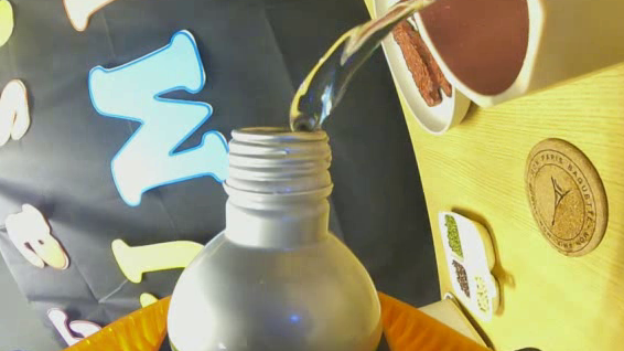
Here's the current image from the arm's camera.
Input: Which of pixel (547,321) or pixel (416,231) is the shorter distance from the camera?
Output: Pixel (547,321) is closer.
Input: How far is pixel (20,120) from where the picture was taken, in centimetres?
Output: I'd say 69.3 cm.
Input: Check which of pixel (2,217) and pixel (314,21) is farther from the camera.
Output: Pixel (2,217), it's more distant.
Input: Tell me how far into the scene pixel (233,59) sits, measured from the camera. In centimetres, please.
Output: Looks like 62.0 cm.
